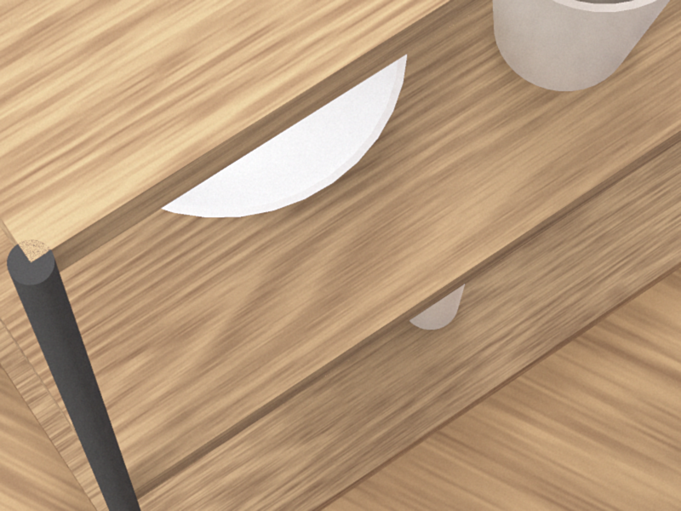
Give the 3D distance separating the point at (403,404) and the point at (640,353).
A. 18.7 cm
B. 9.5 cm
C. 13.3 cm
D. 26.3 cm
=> C
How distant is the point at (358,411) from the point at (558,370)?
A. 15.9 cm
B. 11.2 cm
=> B
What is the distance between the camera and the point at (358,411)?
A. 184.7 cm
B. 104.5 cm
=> B
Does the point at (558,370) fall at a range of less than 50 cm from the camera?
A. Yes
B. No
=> B
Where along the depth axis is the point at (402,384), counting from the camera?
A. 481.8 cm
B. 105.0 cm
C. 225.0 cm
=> B
